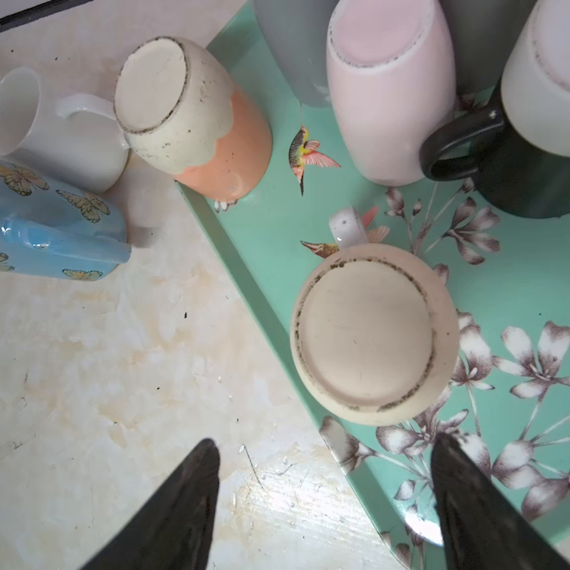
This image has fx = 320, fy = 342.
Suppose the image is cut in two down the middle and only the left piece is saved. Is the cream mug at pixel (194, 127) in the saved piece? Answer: yes
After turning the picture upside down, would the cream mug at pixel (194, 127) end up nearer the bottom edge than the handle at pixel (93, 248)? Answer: yes
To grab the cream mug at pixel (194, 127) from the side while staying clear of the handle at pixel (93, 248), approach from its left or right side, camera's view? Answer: right
